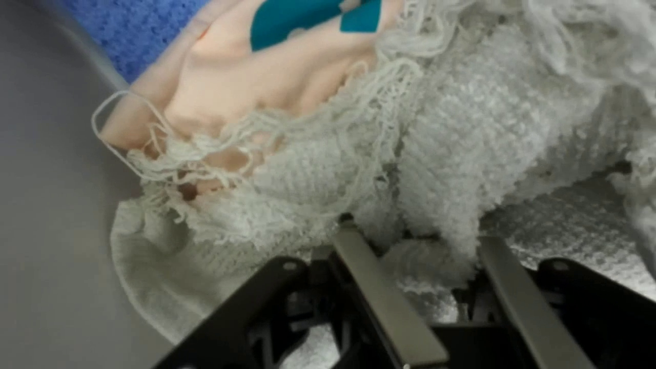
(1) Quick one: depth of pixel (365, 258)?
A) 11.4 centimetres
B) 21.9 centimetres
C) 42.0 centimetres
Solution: A
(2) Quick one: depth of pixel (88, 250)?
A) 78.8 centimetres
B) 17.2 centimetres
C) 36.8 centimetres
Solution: B
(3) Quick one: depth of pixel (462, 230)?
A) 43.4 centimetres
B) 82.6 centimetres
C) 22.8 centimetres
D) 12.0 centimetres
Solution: D
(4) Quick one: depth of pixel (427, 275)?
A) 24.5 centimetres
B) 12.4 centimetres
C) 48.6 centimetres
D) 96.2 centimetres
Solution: B
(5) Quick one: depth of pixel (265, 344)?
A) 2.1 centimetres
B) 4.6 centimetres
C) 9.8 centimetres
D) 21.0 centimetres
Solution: C
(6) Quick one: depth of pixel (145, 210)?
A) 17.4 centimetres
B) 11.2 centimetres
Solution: A
